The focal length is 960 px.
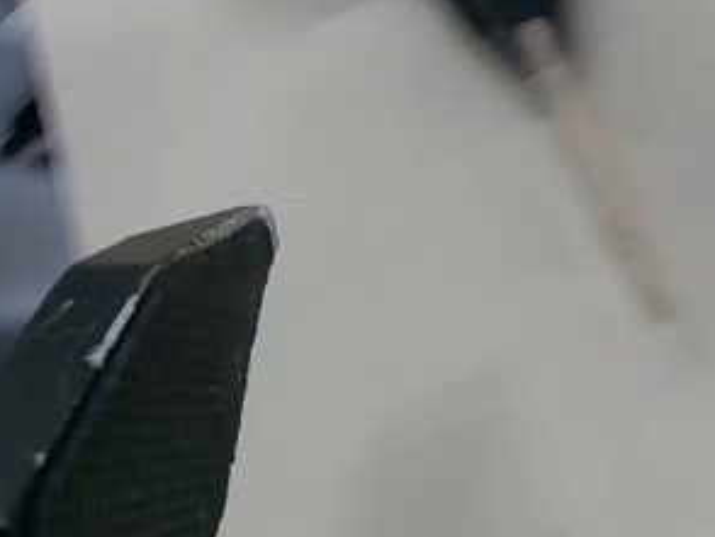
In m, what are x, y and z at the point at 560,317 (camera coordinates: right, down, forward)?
(0.034, 0.008, 0.157)

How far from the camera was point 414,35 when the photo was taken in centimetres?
18.7

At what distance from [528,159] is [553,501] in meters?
0.061

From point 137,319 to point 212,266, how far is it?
0.014 meters

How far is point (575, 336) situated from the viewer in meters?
0.155

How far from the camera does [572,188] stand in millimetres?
165

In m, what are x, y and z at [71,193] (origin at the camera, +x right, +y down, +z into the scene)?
(-0.055, -0.015, 0.197)

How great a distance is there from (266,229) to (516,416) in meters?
0.062

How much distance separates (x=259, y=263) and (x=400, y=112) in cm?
8.4

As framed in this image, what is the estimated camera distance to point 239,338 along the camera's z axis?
0.314 ft

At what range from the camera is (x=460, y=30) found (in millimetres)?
184

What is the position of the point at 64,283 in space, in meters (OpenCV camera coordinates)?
(-0.022, 0.001, 0.079)

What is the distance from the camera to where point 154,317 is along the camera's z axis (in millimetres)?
76

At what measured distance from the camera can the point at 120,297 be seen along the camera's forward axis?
0.076 m

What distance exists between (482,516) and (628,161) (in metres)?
0.066

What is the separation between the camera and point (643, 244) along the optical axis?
157mm

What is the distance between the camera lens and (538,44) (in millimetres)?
167

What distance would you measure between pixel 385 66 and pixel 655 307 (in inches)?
2.81
